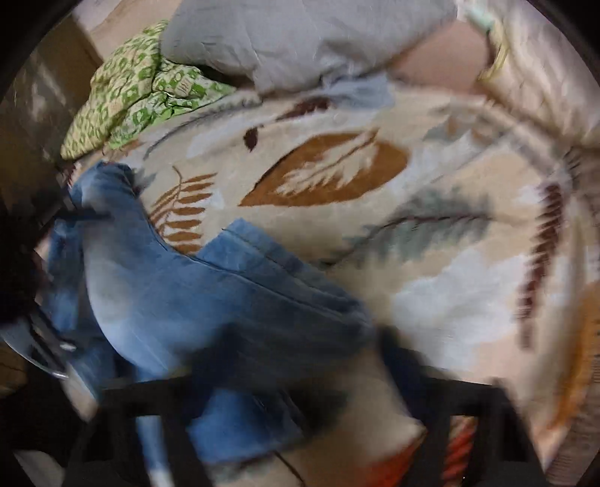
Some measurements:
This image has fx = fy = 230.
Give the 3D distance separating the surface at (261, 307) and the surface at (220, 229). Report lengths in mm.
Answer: Close to 107 millimeters.
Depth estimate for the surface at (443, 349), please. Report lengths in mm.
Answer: Looks like 131 millimeters.
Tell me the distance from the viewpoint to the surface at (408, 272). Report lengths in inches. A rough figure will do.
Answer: Estimated at 6 inches.
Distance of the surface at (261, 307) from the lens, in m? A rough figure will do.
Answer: Estimated at 0.14 meters.
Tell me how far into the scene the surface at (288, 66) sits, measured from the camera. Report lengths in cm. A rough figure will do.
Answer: Its depth is about 22 centimeters.
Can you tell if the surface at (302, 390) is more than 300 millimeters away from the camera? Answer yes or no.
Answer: No
